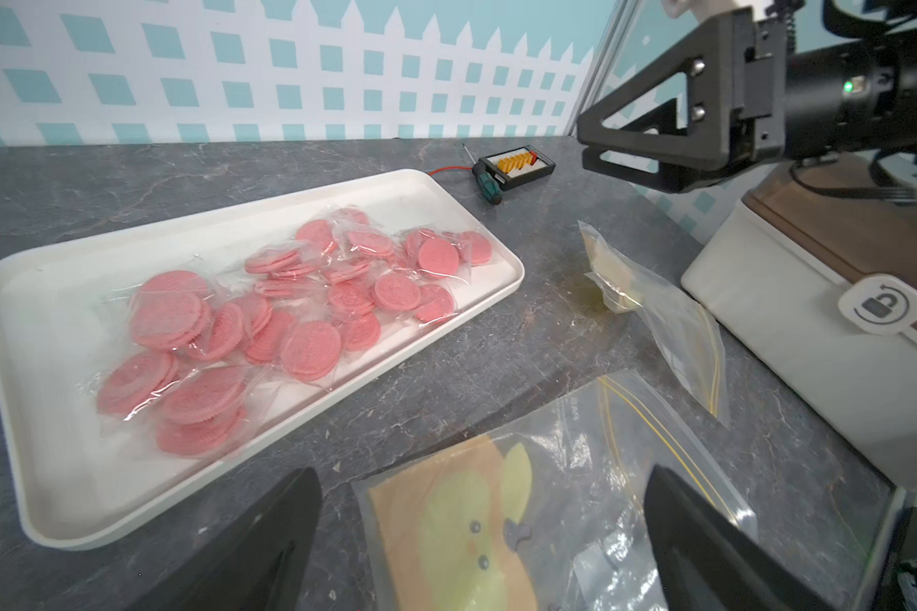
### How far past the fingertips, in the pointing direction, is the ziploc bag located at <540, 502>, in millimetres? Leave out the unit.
105

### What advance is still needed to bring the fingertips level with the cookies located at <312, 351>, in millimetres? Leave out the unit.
154

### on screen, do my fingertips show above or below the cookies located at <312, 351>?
below

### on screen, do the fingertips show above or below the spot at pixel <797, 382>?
below

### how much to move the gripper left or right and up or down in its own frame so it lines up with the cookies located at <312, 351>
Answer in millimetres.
left: 128; down: 65

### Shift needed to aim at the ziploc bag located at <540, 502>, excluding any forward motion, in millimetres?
right: 47; down: 162

